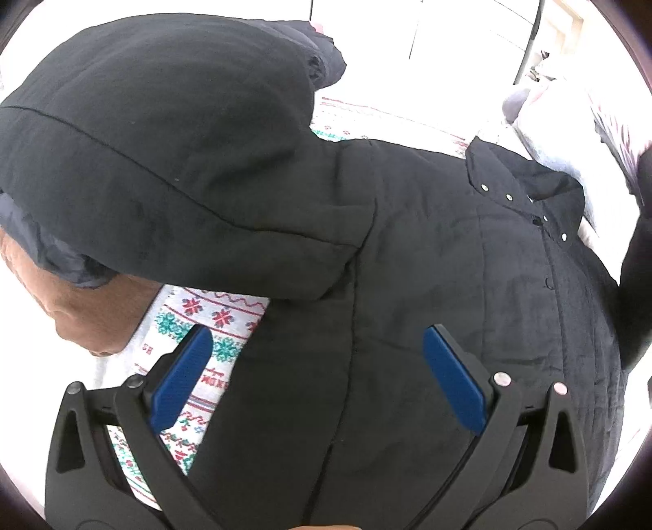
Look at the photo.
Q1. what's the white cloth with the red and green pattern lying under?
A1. the black coat

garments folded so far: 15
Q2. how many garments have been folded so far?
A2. 15 garments have been folded so far.

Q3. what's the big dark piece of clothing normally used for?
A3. keeping warm outdoors

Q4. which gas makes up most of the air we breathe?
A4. nitrogen

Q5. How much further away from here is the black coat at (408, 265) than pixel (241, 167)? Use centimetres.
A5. 5.3 centimetres

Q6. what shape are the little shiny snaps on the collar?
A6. they're small and round.

